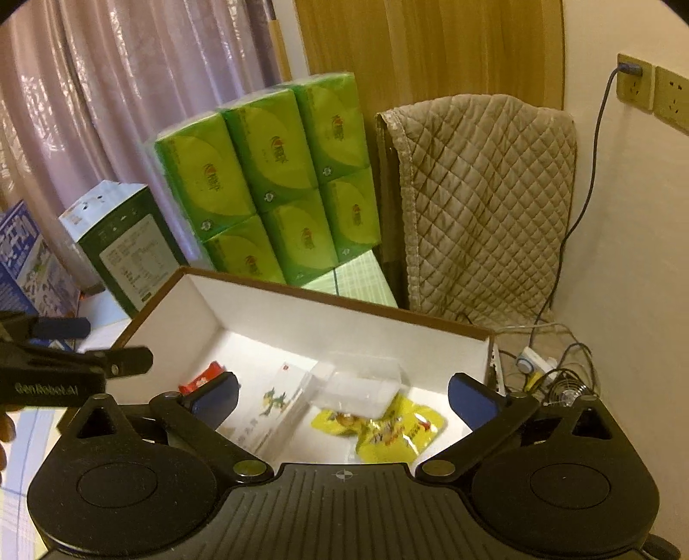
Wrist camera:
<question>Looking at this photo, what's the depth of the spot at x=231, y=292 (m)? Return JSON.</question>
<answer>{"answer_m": 0.337}</answer>
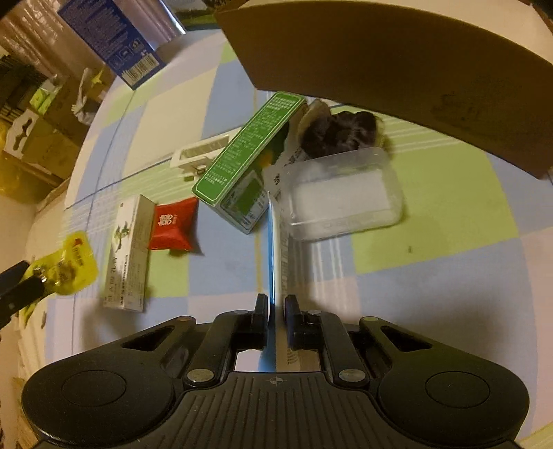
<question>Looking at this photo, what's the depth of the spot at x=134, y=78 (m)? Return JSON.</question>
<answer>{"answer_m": 0.404}</answer>
